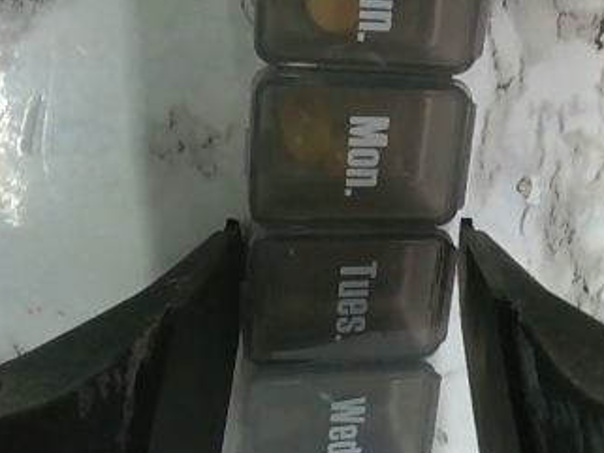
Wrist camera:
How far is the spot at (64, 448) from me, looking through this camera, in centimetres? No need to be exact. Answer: 7 centimetres
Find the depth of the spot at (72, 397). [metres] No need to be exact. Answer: 0.08 metres
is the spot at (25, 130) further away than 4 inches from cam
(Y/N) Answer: Y
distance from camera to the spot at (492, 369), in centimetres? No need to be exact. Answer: 11 centimetres
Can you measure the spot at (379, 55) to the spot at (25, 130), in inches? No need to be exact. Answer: 3 inches
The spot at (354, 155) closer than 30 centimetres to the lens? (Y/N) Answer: Y
